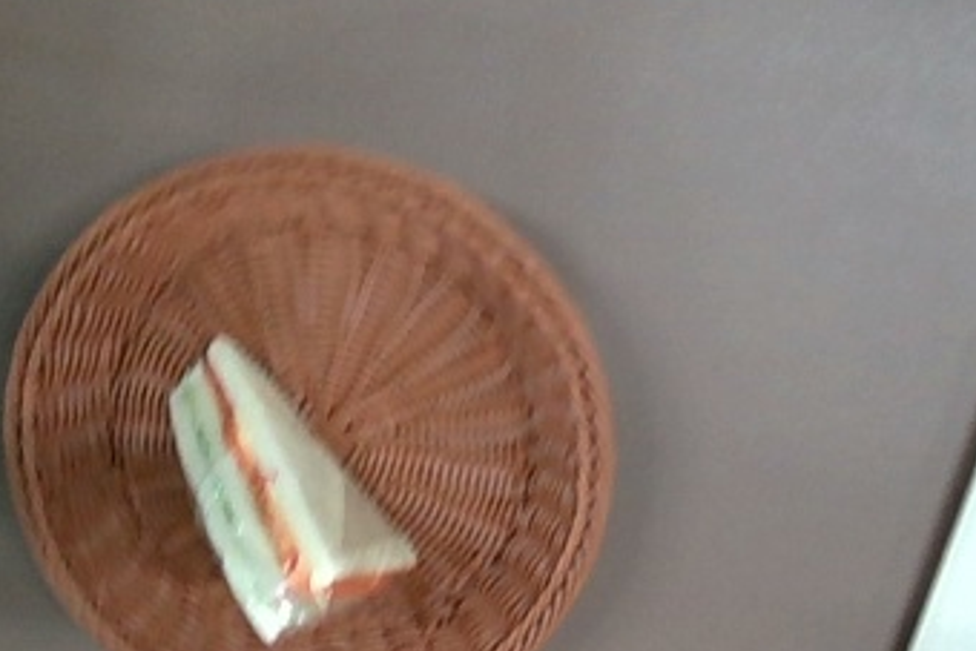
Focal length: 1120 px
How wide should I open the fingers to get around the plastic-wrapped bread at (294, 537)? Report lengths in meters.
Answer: 0.071 m.
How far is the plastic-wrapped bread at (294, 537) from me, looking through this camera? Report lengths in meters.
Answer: 0.484 m.
